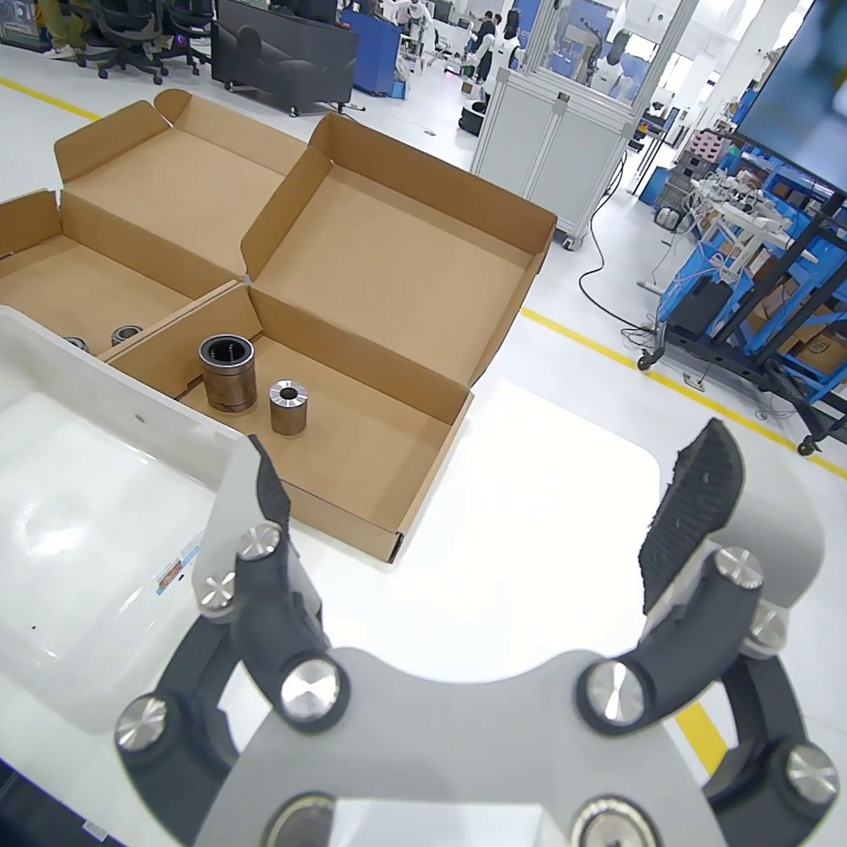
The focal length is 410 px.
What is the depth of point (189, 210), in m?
0.53
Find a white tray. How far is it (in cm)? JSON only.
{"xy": [80, 459], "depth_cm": 36.0}
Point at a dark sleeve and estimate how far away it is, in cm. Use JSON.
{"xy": [228, 370], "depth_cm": 40.0}
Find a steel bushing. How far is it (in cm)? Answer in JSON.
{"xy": [287, 405], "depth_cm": 41.4}
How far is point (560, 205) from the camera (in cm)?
269.7
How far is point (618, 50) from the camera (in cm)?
235.6
